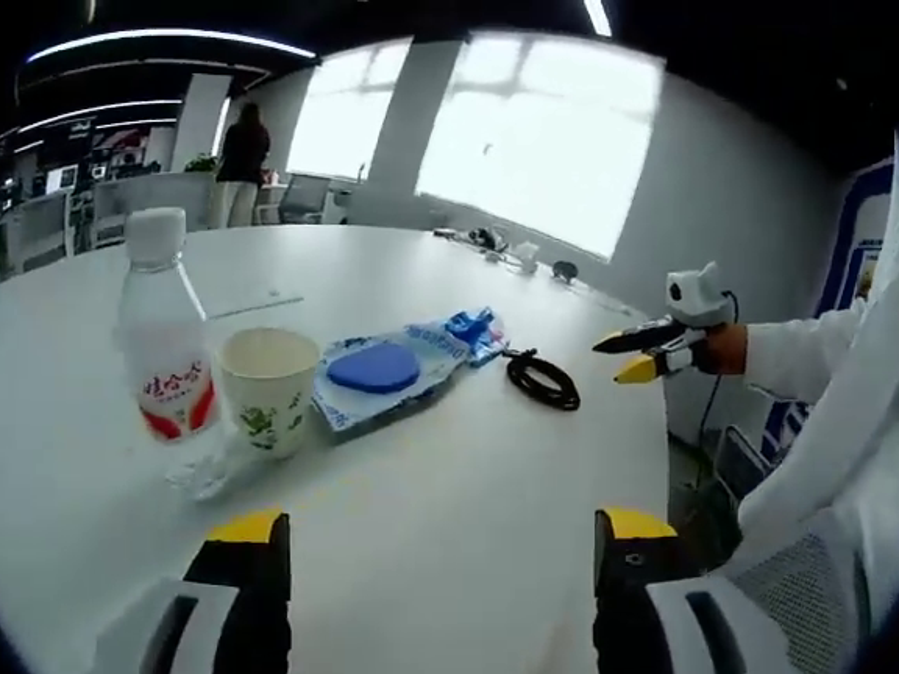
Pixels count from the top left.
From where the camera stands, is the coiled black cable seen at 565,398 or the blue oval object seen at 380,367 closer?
The blue oval object
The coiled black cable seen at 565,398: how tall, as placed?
About 1.7 centimetres
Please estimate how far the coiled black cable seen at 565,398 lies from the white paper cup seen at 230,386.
About 38.2 centimetres
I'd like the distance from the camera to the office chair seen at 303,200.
About 252.9 centimetres
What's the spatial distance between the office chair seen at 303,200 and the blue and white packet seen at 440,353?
About 292.1 centimetres
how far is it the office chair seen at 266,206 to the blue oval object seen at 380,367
About 303.3 centimetres
